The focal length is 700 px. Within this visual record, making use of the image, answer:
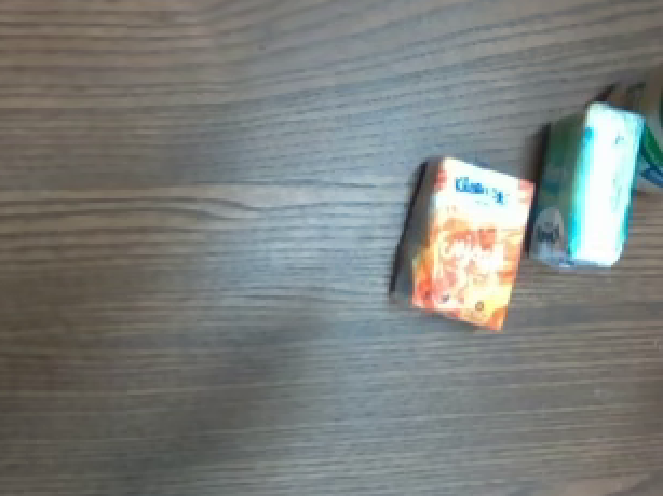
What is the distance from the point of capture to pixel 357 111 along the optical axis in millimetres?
358

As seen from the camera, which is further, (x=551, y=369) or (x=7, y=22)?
(x=551, y=369)

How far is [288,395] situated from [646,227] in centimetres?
21.2

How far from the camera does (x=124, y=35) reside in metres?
0.341

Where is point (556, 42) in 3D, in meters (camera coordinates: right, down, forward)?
(0.122, -0.112, 0.374)

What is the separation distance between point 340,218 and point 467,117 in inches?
3.42

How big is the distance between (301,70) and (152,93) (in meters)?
0.075

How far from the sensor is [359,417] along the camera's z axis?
0.356m

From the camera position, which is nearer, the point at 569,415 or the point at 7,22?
the point at 7,22

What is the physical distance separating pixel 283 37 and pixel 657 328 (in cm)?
25.3

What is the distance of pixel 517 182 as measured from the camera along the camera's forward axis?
34.1 cm

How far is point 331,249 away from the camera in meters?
0.355

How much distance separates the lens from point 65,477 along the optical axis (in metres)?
0.336

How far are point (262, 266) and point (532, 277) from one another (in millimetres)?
141

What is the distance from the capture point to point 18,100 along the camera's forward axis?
33.4 centimetres

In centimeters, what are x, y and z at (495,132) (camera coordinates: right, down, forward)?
(8.7, -6.1, 36.8)

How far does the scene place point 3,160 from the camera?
0.333m

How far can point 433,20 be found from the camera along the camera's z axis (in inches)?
14.33

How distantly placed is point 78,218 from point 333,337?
13.7 cm

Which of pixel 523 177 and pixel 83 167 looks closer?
pixel 83 167

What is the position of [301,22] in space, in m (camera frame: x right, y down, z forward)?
(-0.015, -0.116, 0.354)
